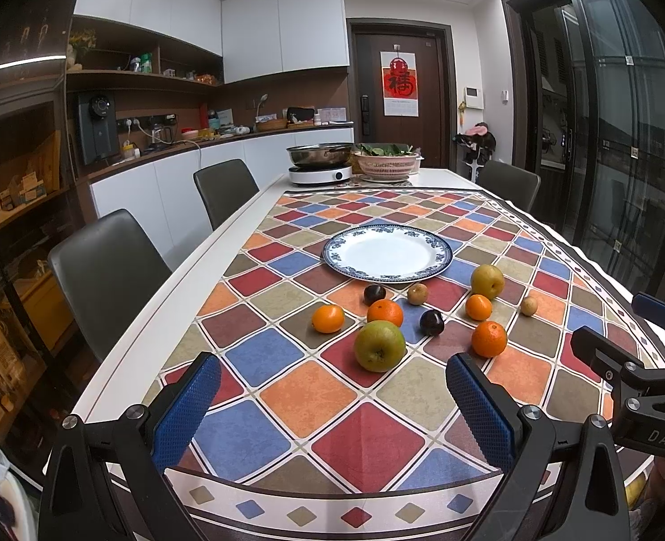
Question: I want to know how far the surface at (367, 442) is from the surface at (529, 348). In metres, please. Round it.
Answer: Roughly 0.21 m.

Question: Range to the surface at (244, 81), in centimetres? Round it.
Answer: I'd estimate 174 cm.

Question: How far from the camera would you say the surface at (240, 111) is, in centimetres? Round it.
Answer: Looks like 205 cm.

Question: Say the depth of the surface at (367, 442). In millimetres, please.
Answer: Somewhere near 185 mm.

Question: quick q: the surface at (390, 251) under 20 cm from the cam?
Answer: no

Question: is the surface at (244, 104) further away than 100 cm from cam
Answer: yes

